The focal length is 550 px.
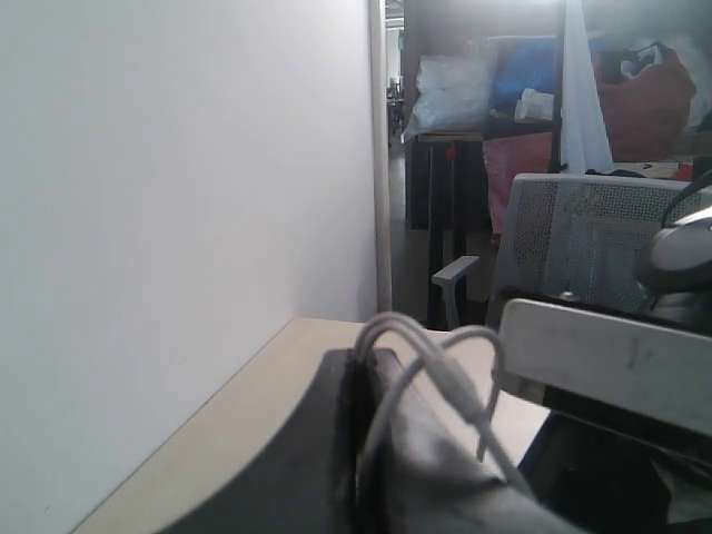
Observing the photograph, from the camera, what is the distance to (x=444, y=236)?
7.805 feet

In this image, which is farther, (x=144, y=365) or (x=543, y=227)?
(x=543, y=227)

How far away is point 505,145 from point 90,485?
2857 mm

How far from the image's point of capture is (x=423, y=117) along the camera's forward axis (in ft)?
11.296

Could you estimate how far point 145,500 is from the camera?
566 millimetres

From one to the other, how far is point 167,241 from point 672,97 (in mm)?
2825

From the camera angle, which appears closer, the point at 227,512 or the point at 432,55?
the point at 227,512

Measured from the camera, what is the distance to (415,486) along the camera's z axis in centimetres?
6.9

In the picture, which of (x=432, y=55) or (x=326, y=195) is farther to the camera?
(x=432, y=55)

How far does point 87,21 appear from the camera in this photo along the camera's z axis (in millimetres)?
493

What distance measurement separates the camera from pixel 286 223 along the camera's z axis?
0.902 metres

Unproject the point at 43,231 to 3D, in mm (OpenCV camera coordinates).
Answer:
(-266, -9, 473)

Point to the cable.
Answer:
(447, 376)

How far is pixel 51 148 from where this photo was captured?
47.1 cm

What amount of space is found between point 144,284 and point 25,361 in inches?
5.82

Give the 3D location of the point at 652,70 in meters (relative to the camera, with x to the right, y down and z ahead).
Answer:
(1.474, -0.849, 2.738)

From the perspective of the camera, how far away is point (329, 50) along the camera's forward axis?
101.0cm

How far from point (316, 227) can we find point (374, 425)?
0.942m
